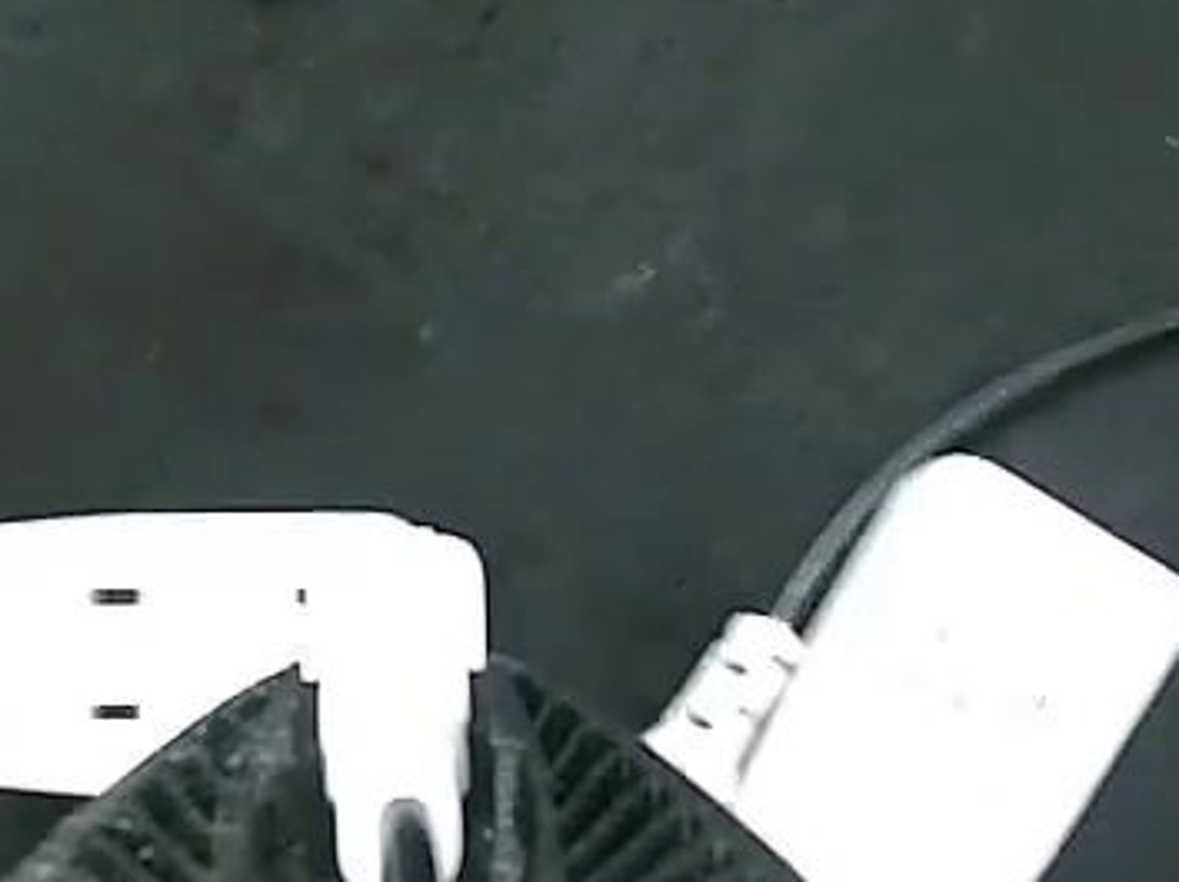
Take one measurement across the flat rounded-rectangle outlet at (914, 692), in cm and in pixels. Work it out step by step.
Physical size ≈ 3.2 cm
Endpoints: (810, 629), (1086, 797)
Size in the image = sqrt((1086 - 810)^2 + (797 - 629)^2) = 323 px
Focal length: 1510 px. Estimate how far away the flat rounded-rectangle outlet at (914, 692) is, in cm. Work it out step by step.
Distance from the camera = focal length * physical size / size in the image = 1510 * 3.2 / 323 = 15.0 cm
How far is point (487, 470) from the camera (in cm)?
17.8
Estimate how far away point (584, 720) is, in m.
0.125
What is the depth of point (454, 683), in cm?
13.5
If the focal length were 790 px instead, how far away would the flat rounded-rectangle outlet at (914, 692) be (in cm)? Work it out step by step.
Distance from the camera = focal length * physical size / size in the image = 790 * 3.2 / 323 = 7.8 cm
